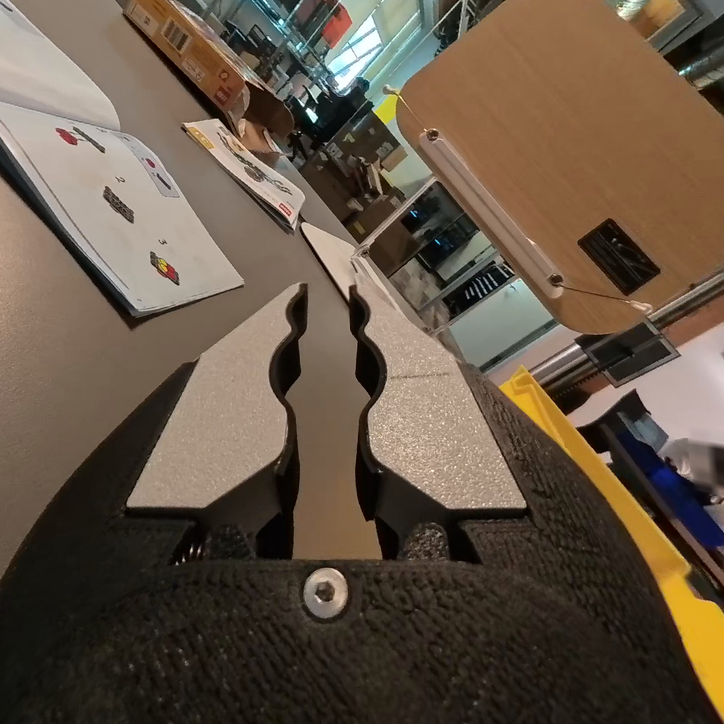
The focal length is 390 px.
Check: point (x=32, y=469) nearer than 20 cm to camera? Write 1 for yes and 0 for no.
1
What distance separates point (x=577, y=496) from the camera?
7.2 cm, roughly.
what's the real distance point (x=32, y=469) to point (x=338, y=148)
Straight line: 419.6 cm.
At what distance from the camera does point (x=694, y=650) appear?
I'd estimate 30.2 cm.
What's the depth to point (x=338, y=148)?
Somewhere near 368.4 cm.
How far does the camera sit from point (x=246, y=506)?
Maybe 6.9 cm.
